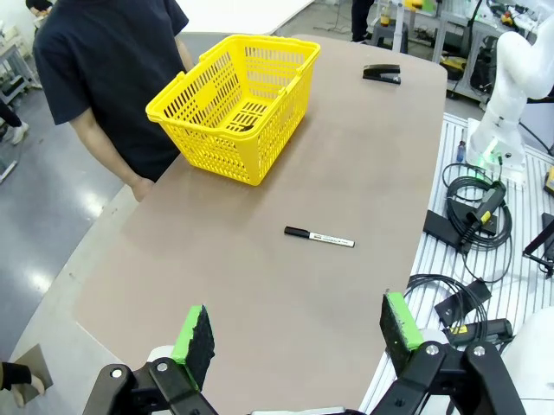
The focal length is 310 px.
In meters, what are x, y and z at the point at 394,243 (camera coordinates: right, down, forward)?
(0.230, 0.065, 0.574)

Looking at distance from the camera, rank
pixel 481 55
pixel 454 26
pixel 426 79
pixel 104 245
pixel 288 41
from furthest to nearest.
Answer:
pixel 454 26 > pixel 481 55 > pixel 104 245 > pixel 426 79 > pixel 288 41

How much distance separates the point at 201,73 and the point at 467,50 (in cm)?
250.6

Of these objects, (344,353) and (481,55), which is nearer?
(344,353)

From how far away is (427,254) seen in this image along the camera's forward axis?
27.68 inches

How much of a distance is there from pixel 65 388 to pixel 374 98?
193.7 cm

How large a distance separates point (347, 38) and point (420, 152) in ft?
8.92

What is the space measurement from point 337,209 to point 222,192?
252mm

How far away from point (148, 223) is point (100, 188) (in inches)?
66.32

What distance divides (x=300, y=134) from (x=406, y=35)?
81.77 inches

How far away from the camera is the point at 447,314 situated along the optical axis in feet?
1.97

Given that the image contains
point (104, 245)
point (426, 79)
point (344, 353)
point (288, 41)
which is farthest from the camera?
point (104, 245)

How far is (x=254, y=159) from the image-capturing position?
23.06 inches

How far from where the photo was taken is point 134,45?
2.151 feet

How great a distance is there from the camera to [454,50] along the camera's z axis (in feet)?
7.20

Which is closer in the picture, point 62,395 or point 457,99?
point 62,395

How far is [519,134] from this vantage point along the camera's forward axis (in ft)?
2.48

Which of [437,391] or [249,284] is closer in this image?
[437,391]

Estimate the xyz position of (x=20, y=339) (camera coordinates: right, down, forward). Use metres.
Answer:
(-1.600, 0.816, 1.366)

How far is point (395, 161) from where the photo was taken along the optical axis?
68.6 centimetres

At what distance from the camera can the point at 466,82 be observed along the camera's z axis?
2.00 meters

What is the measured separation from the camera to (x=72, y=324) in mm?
1419

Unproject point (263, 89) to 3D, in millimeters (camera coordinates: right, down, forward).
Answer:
(-32, -327, 811)
